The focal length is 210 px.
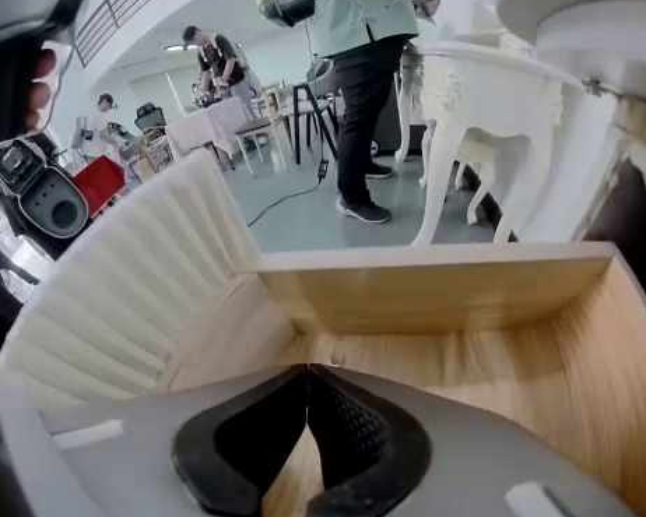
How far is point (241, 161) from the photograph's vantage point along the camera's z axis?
2.105m

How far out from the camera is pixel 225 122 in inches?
68.49

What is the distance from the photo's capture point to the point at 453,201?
1.130 metres

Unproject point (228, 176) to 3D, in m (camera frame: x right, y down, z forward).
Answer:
(-0.913, -0.808, 1.886)

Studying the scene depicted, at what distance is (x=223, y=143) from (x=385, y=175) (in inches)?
60.03

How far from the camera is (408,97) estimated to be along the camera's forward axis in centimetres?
113.1

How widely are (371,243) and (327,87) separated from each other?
123.1cm

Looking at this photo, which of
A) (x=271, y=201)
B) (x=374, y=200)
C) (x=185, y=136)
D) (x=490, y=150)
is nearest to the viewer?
(x=490, y=150)

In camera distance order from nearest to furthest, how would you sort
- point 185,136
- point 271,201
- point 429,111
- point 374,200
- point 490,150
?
1. point 429,111
2. point 490,150
3. point 374,200
4. point 271,201
5. point 185,136

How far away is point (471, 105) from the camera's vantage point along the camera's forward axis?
44.2 cm

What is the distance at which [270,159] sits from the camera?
1.956 m

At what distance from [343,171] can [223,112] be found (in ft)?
5.212

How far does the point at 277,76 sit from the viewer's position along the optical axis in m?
4.612

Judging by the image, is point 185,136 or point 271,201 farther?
point 185,136

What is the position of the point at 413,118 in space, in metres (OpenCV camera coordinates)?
(0.670, -1.037, 1.347)

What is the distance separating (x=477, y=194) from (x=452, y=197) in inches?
11.49

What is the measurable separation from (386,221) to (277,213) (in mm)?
674

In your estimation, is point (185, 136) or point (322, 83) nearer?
point (322, 83)

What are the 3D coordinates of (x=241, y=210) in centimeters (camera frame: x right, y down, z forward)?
(-58.0, -34.8, 142.6)

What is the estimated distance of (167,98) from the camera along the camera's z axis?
469.1 cm

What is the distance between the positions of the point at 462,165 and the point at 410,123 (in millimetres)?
531

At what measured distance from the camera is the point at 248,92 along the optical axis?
1.944 meters

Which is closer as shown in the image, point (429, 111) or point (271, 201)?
point (429, 111)
